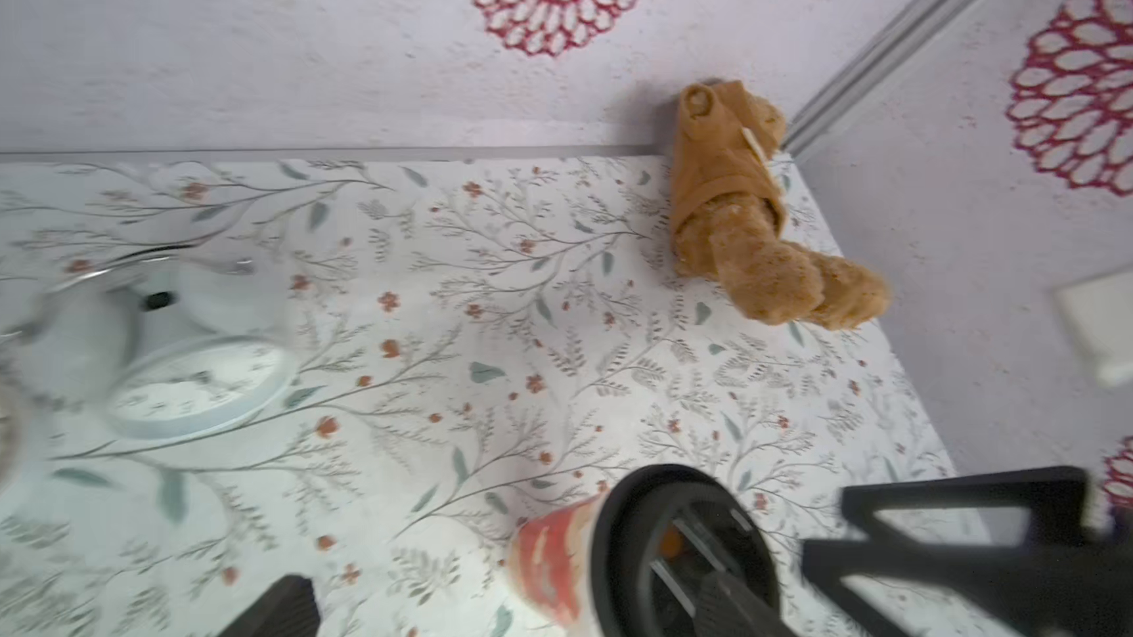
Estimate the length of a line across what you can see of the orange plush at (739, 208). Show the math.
Physical span ≈ 23.5 cm
Opposite edges: (678, 109), (808, 321)
Span in pixels = sqrt((808 - 678)^2 + (321 - 109)^2) = 249 px
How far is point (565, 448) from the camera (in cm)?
36.5
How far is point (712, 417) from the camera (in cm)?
41.8
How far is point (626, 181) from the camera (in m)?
0.487
